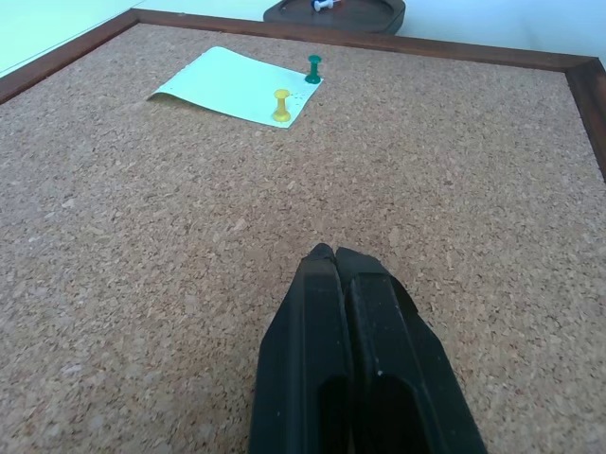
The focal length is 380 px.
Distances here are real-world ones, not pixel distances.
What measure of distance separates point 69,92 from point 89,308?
13.5 centimetres

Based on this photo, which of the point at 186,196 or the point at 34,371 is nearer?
the point at 34,371

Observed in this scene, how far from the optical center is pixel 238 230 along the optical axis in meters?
0.119

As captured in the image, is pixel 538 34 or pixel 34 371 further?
pixel 538 34

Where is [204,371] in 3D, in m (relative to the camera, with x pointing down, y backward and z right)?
(0.034, -0.088, -0.024)

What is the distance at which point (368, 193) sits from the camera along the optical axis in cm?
13.0

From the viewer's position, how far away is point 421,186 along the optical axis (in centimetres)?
13.2

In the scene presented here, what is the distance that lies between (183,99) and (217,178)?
0.207ft

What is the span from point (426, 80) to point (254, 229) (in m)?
0.128

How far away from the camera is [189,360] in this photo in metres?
0.090

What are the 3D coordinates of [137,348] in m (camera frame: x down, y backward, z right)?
(0.029, -0.092, -0.041)

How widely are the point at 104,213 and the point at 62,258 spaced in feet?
0.066

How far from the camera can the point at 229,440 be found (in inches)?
3.08

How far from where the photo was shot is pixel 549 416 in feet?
0.266

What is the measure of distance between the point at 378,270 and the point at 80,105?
0.164 m

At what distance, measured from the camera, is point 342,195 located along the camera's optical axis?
0.130m

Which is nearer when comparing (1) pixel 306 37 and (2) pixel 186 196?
(2) pixel 186 196

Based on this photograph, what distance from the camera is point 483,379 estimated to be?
87 mm

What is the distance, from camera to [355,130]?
15.7cm

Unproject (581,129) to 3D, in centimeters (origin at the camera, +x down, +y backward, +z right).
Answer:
(-4.4, -15.7, 12.0)

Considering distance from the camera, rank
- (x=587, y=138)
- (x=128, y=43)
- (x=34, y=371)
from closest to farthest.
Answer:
(x=34, y=371), (x=587, y=138), (x=128, y=43)

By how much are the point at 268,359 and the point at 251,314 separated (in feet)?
0.102

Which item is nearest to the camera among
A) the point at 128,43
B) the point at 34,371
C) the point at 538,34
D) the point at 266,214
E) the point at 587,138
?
the point at 34,371
